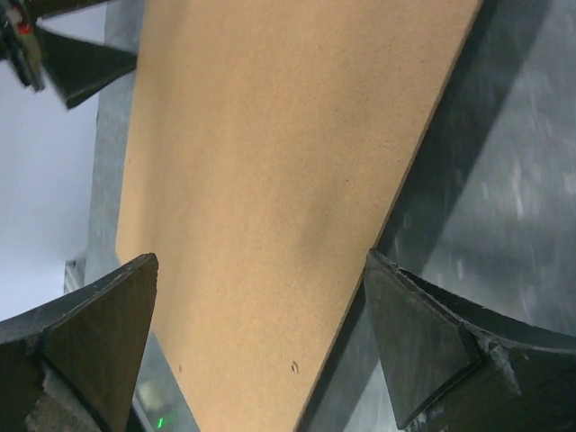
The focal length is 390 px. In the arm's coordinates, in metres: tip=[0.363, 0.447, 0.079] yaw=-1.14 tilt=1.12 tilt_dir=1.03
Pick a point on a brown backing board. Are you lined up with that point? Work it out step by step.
Brown backing board: at (288, 87)
Going straight down, the gripper lands at: (342, 249)
Gap right in the image ~ -0.039 m
Gap up in the image ~ 0.084 m
Image right, in the arm's axes = (cos(yaw), sin(yaw)) = (cos(-1.14), sin(-1.14)) = (0.418, -0.909)
Image up, in the arm's axes = (-sin(yaw), cos(yaw)) = (0.909, 0.418)
Move = gap right * image right + gap up * image up = -0.039 * (0.418, -0.909) + 0.084 * (0.909, 0.418) = (0.060, 0.071) m
New position = tip + move = (0.363, 0.447) + (0.060, 0.071) = (0.423, 0.518) m
Length of the move = sqrt(0.060**2 + 0.071**2) = 0.093 m
Lined up (within 0.02 m)? 0.093 >= 0.02, so no
